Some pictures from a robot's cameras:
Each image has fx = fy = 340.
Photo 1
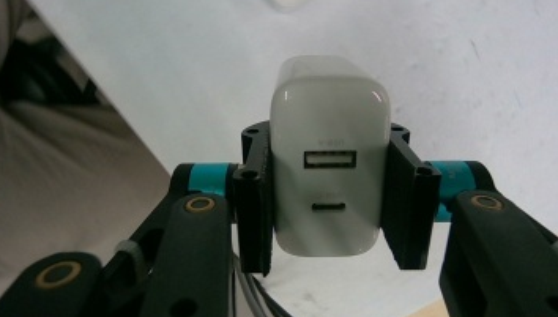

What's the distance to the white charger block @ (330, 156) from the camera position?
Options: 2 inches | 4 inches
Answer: 4 inches
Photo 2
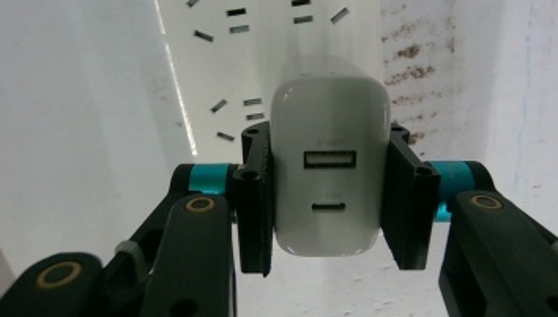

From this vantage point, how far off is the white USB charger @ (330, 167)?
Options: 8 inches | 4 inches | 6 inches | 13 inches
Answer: 4 inches
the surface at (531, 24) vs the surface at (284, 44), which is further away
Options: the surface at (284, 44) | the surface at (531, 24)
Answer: the surface at (531, 24)
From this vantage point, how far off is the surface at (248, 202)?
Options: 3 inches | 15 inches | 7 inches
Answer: 3 inches
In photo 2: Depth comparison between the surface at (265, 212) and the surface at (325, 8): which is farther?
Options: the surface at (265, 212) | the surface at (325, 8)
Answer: the surface at (325, 8)
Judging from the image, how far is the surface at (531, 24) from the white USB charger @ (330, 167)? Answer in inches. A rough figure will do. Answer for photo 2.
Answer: 6 inches
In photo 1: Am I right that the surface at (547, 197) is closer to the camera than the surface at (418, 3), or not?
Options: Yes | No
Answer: No
